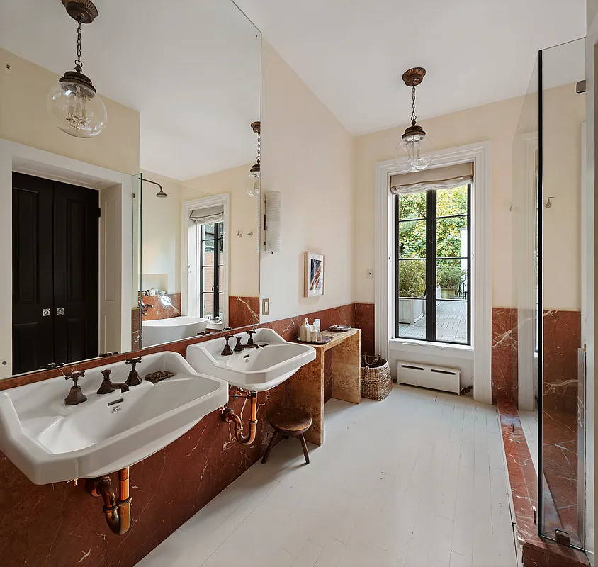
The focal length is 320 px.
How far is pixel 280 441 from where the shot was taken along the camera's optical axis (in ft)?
7.60

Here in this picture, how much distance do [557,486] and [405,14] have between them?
2544 mm

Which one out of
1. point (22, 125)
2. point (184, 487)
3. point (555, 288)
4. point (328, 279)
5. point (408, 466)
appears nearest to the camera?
point (22, 125)

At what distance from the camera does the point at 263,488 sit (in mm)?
1814

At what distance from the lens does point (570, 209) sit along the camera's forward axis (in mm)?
1210

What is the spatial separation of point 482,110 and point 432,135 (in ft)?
1.49

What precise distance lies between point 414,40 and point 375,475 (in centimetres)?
282

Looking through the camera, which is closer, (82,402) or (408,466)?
(82,402)

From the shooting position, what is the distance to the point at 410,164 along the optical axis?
2699mm

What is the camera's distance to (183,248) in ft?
5.47

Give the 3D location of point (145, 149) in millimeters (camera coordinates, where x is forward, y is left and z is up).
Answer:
(1430, 687, 598)

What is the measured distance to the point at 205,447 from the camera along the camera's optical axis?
1.69 m

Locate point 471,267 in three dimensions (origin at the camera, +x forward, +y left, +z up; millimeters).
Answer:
(3188, -1723, 159)

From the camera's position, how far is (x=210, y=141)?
183 cm

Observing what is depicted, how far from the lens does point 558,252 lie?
1.25 meters

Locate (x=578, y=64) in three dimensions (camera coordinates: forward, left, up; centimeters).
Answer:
(118, -104, 81)

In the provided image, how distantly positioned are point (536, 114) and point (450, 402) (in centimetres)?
243

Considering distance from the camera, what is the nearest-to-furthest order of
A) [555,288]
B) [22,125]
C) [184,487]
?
[22,125]
[555,288]
[184,487]

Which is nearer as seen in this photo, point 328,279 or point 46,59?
point 46,59

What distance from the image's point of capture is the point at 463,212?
329cm

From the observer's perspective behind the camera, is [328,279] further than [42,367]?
Yes

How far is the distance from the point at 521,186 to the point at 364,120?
5.82ft

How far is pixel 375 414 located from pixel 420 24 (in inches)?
112
